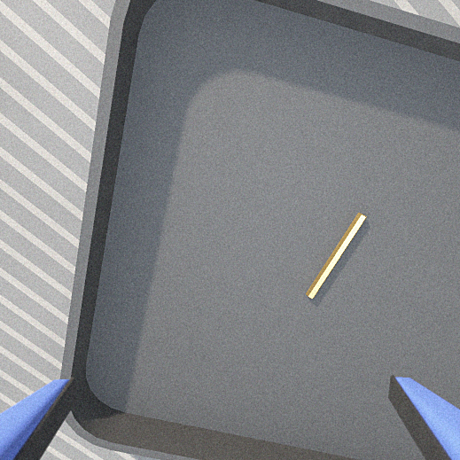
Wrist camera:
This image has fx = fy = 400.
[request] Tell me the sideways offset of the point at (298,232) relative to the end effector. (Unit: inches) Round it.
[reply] Right by 1 inch
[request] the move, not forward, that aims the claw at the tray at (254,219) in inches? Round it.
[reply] Right by 0 inches, up by 1 inch
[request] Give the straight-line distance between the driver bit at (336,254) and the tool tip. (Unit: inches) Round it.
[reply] 3 inches
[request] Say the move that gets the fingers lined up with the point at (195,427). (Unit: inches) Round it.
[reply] Left by 1 inch, down by 3 inches
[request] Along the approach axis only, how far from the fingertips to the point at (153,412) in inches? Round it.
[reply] 3 inches
